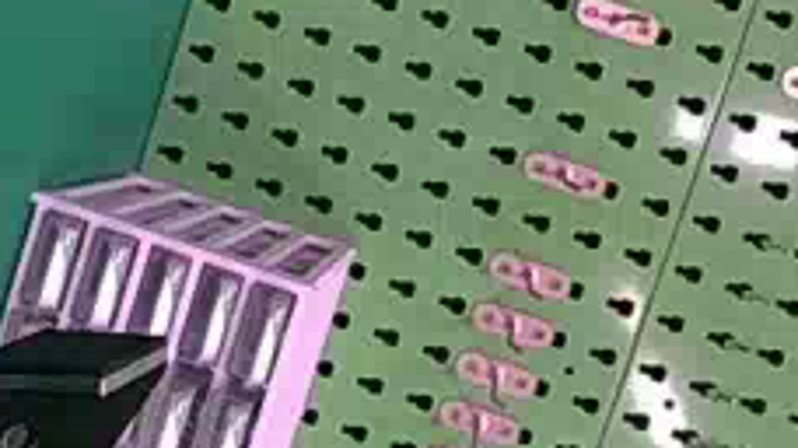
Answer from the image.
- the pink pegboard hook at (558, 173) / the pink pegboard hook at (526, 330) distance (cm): 15
